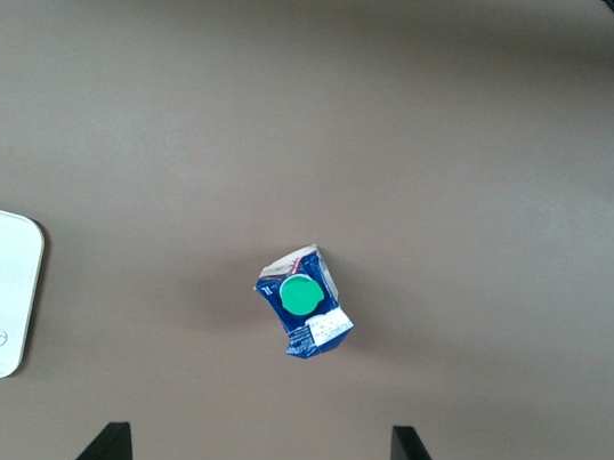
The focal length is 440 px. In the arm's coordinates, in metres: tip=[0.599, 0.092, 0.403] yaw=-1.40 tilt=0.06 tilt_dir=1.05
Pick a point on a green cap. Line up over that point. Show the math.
Green cap: at (300, 293)
Going straight down, the gripper lands at: (292, 325)
Gap right in the picture ≈ 0.008 m
Gap up in the picture ≈ 0.027 m
Picture right, in the arm's axes = (cos(yaw), sin(yaw)) = (cos(-1.40), sin(-1.40)) = (0.170, -0.985)
Picture up, in the arm's axes = (-sin(yaw), cos(yaw)) = (0.985, 0.170)
Move = gap right * picture right + gap up * picture up = 0.008 * (0.170, -0.985) + 0.027 * (0.985, 0.170) = (0.028, -0.003) m
New position = tip + move = (0.599, 0.092) + (0.028, -0.003) = (0.627, 0.089) m
Distance to move = sqrt(0.028^2 + (-0.003)^2) = 0.028 m
Lined up before moving (within 0.02 m)? 0.028 >= 0.02, so no
